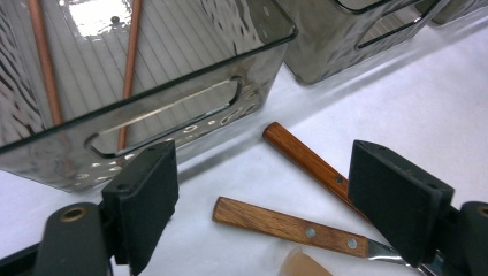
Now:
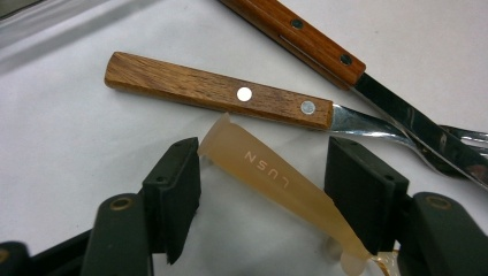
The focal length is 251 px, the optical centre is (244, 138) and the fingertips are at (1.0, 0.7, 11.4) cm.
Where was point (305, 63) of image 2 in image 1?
[343, 204]
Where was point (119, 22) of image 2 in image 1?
[214, 168]
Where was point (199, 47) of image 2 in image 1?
[271, 189]
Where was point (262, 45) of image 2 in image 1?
[313, 188]
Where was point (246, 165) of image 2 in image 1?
out of view
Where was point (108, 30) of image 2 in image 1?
[207, 174]
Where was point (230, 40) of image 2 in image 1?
[292, 184]
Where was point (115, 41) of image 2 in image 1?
[213, 183]
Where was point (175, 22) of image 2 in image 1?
[253, 169]
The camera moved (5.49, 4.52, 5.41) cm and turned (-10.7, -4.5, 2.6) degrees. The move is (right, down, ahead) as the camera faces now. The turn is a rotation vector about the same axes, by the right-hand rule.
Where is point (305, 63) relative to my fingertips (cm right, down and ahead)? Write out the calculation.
Match in image 1: (343, 204)
Lens distortion: small
With the camera's turn undone = (343, 204) rotated by (10.7, 4.5, -2.6) degrees = (365, 152)
Parallax in y = 152 - 63 = 89 px
Pixels from centre = 152 - 138 = 14 px
Depth = (focal length * move down - pixels from centre * move ahead) / parallax = (251 * 4.52 - 14 * 5.41) / 89 = (1134.52 - 75.74) / 89 = 1058.78 / 89 = 11.9 cm
Right of the camera = (x - centre x) * depth / focal length = (305 - 244) * 11.9 / 251 = 2.9 cm
Down from the camera = (y - centre y) * depth / focal length = (63 - 138) * 11.9 / 251 = -3.6 cm
From the fingertips = (right, down, depth) - fingertips = (2.9, -3.6, 11.9) - (1.0, 0.7, 11.4) = (1.9, -4.3, 0.5) cm
Between the fingers? no
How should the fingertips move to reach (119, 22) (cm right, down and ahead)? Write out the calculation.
Match in image 1: (214, 168)
Lens distortion: small
With the camera's turn undone = (214, 168) rotated by (10.7, 4.5, -2.6) degrees = (234, 122)
Parallax in x = 234 - 119 = 115 px
Pixels from centre = 234 - 244 = -10 px
Depth = (focal length * move right - pixels from centre * move ahead) / parallax = (251 * 5.49 - (-10) * 5.41) / 115 = (1377.99 - (-54.1)) / 115 = 1432.09 / 115 = 12.5 cm
Right of the camera = (x - centre x) * depth / focal length = (119 - 244) * 12.5 / 251 = -6.2 cm
Down from the camera = (y - centre y) * depth / focal length = (22 - 138) * 12.5 / 251 = -5.8 cm
From the fingertips = (right, down, depth) - fingertips = (-6.2, -5.8, 12.5) - (1.0, 0.7, 11.4) = (-7.2, -6.5, 1.1) cm
Between the fingers? no
